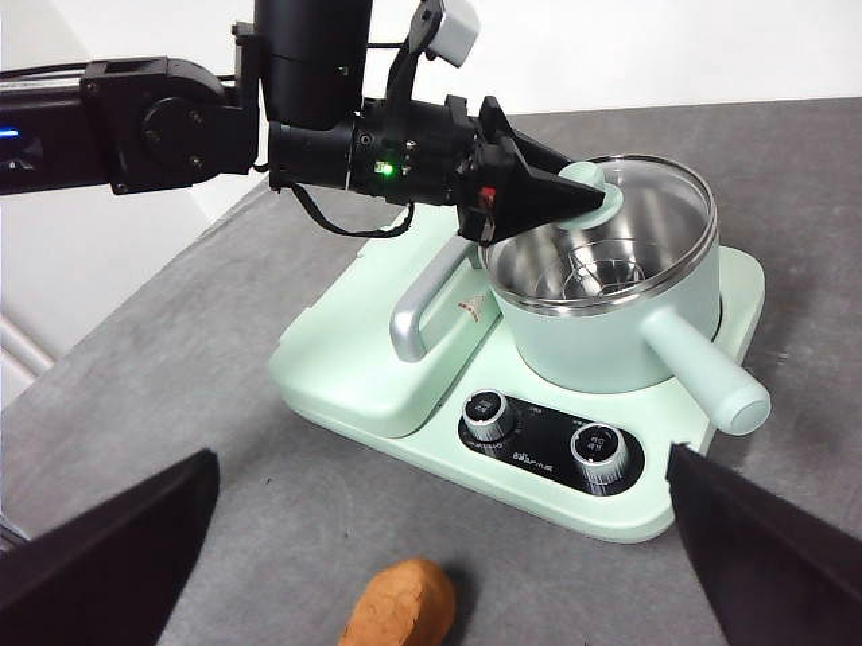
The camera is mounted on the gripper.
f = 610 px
Would shoving the long side handle at [734, 400] leftward bring it closer to the middle of the picture?
yes

If the long side handle at [734, 400] were knocked straight sideways toward the closer of the photo's left and right edges, which edge would it head for, right or left?
right

If you swept your gaze across the photo from one side edge to the other, which edge, right or left, should you start from to reach the lid at [617, 255] as late as possible?
left

